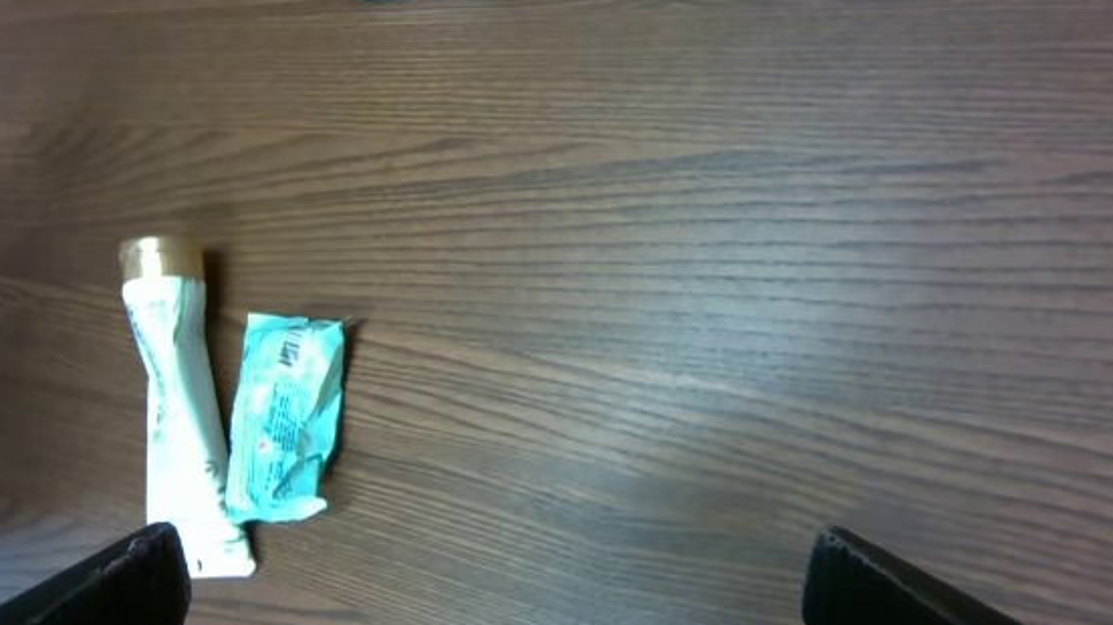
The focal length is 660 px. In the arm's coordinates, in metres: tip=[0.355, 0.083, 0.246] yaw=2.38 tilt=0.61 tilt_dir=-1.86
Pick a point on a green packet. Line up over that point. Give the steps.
Green packet: pixel (293, 345)
Where the gripper would land: (644, 440)
Error right in the image ~ -0.189 m
Error up in the image ~ 0.049 m
Image right, in the arm's axes = (cos(yaw), sin(yaw)) = (cos(2.38), sin(2.38)) = (-0.724, 0.690)
Image up, in the arm's axes = (-sin(yaw), cos(yaw)) = (-0.690, -0.724)
Move = error right * image right + error up * image up = -0.189 * (-0.724, 0.690) + 0.049 * (-0.690, -0.724) = (0.103, -0.166) m
Target = tip + move = (0.355, 0.083) + (0.103, -0.166) = (0.458, -0.083) m
Distance to move = sqrt(0.103**2 + (-0.166)**2) = 0.195 m
Lined up before the move (within 0.02 m)? 0.195 >= 0.02, so no
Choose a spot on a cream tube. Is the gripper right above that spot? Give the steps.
Cream tube: pixel (164, 287)
Where the gripper would land: (644, 440)
Error right in the image ~ -0.277 m
Error up in the image ~ 0.084 m
Image right, in the arm's axes = (cos(yaw), sin(yaw)) = (cos(2.38), sin(2.38)) = (-0.724, 0.690)
Image up, in the arm's axes = (-sin(yaw), cos(yaw)) = (-0.690, -0.724)
Move = error right * image right + error up * image up = -0.277 * (-0.724, 0.690) + 0.084 * (-0.690, -0.724) = (0.143, -0.252) m
Target = tip + move = (0.355, 0.083) + (0.143, -0.252) = (0.498, -0.169) m
Distance to move = sqrt(0.143**2 + (-0.252)**2) = 0.290 m
Lined up (within 0.02 m)? 0.290 >= 0.02, so no
